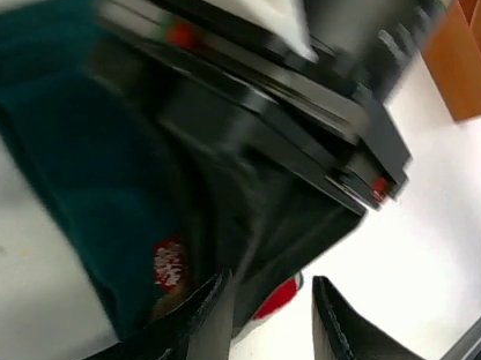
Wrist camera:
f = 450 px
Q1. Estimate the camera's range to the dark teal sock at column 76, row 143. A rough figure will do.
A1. 17 centimeters

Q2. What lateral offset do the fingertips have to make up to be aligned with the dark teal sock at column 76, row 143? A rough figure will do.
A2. Left: 7 centimeters

